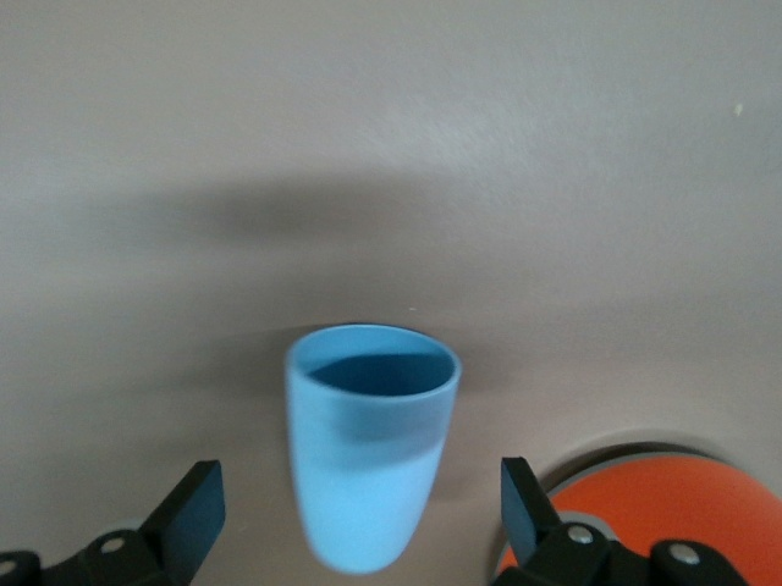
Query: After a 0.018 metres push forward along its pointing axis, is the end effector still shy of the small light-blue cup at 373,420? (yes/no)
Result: yes
